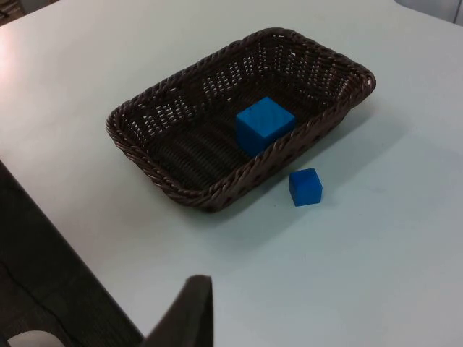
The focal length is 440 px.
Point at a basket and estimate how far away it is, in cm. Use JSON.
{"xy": [174, 129], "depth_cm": 57.8}
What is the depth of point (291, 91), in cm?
62.1
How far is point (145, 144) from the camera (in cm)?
55.9
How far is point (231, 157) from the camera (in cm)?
54.7
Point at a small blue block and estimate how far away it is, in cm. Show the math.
Position in the image: (306, 188)
Opposite edges: (302, 170), (308, 204)
Size in the image = sqrt((308 - 302)^2 + (204 - 170)^2) = 35 px
True size: about 3.9 cm
Distance from the camera = focal length * true size / size in the image = 440 * 3.9 / 35 = 49.0 cm
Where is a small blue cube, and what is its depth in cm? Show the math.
Position in the image: (264, 122)
Opposite edges: (237, 141), (284, 108)
Size in the image = sqrt((284 - 237)^2 + (141 - 108)^2) = 57 px
True size: about 6.9 cm
Distance from the camera = focal length * true size / size in the image = 440 * 6.9 / 57 = 53.3 cm
